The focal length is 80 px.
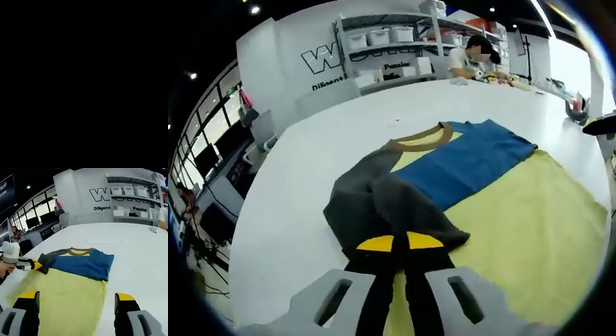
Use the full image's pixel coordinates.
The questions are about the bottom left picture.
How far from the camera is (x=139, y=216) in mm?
1639

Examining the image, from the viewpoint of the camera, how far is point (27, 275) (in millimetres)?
315

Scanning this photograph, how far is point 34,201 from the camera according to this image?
3.02m

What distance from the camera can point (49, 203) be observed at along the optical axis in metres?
2.99

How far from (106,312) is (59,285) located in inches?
6.99

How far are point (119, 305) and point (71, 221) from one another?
104.27 inches

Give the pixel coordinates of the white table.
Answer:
(147, 264)

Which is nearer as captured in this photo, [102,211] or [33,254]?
[33,254]

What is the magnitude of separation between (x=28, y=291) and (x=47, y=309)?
0.12 m

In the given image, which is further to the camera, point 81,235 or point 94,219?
point 94,219

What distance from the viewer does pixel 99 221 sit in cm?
110.7

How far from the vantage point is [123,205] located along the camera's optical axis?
201.0 cm

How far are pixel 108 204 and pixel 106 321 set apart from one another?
2724 mm

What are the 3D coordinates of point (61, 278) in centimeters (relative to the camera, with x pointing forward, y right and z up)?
(27.7, -8.3, -10.0)

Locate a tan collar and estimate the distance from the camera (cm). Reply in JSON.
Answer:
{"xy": [80, 251], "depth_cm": 42.3}

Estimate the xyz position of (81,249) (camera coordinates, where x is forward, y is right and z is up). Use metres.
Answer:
(0.442, -0.011, 0.014)

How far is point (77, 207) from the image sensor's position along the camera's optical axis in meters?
2.30

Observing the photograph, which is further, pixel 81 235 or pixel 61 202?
pixel 61 202

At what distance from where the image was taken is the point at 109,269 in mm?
274
